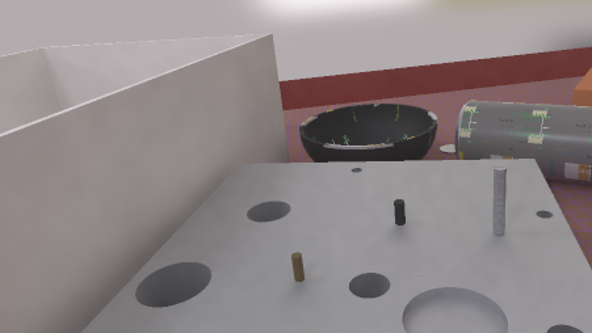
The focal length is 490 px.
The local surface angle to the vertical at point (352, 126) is 26°.
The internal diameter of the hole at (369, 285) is 1.8 centimeters.
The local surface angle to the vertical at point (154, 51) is 0°.
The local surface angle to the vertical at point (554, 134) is 32°.
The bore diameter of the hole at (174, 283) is 3.5 centimeters.
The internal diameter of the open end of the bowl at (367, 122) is 12.8 centimeters.
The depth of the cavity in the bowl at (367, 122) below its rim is 4.8 centimeters.
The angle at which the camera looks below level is 22°.
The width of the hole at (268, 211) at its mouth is 2.6 centimeters.
